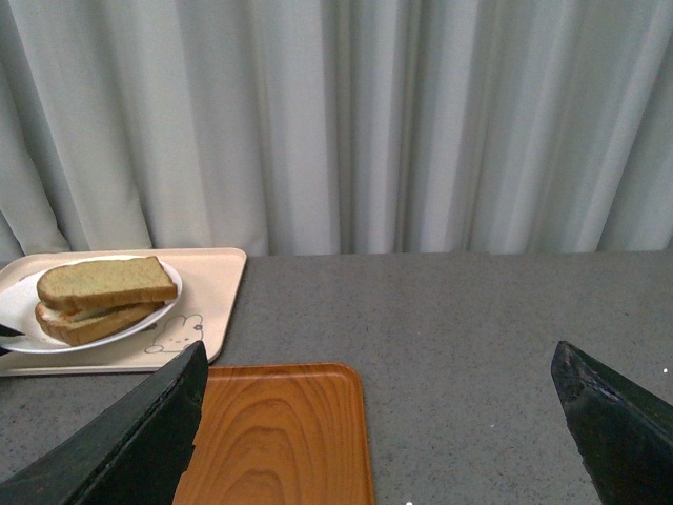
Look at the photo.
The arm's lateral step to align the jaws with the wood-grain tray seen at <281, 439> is 0.062m to the left.
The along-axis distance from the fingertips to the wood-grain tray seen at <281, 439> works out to 0.183m.
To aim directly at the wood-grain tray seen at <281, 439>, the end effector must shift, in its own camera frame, down.
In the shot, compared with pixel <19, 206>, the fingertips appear lower.
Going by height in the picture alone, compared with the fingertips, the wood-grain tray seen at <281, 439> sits lower.
